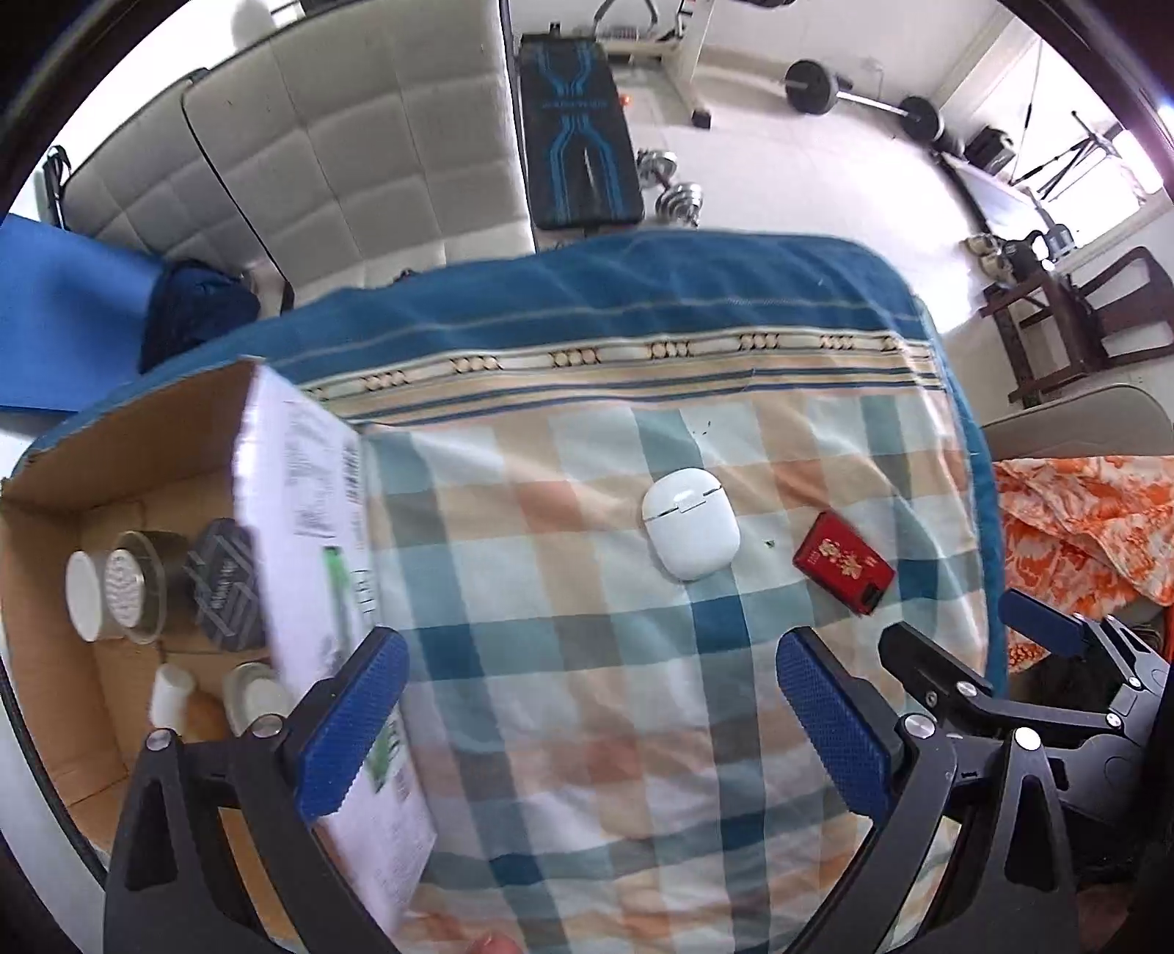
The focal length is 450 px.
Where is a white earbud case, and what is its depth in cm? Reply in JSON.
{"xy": [690, 525], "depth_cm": 21.9}
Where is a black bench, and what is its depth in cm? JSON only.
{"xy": [580, 147], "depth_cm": 93.8}
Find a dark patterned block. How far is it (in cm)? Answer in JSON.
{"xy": [224, 595], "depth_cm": 18.1}
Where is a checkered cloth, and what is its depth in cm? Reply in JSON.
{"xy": [573, 661], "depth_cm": 22.5}
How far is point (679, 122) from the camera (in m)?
1.146
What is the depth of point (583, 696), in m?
0.223
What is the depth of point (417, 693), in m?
0.216
